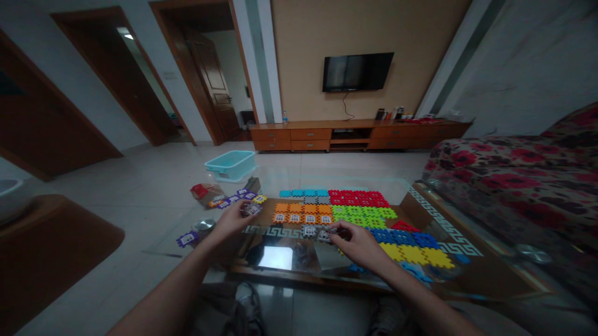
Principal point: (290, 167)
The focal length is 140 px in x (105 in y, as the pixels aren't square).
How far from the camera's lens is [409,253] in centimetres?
38.2

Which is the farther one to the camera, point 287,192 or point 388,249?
point 287,192

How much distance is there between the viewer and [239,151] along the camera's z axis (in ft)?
2.89

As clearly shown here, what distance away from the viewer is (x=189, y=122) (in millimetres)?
2394

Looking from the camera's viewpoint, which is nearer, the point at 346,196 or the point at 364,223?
the point at 364,223

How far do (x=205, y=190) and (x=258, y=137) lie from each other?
1.14m

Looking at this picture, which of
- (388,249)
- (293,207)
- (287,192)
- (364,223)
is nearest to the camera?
(388,249)

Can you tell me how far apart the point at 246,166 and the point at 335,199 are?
0.51 metres

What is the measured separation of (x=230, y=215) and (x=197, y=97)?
8.319 feet

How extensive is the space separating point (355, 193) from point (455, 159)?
0.84 metres

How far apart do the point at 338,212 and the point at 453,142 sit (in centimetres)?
107.6

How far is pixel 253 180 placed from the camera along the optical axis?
0.92m

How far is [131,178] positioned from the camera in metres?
1.90

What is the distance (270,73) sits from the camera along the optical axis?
66.94 inches

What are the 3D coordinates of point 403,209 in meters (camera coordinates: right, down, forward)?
(0.708, 0.347, 0.908)

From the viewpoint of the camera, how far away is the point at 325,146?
6.429 feet

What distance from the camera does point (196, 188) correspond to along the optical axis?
1272mm

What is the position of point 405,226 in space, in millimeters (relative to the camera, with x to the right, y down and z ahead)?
(363, 249, 457)

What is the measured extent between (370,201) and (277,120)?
6.501ft

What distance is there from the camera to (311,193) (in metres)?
0.64

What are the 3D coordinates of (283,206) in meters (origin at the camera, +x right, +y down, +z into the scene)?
(-0.032, 0.202, 0.567)

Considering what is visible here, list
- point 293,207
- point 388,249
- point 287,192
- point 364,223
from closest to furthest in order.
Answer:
point 388,249 → point 364,223 → point 293,207 → point 287,192
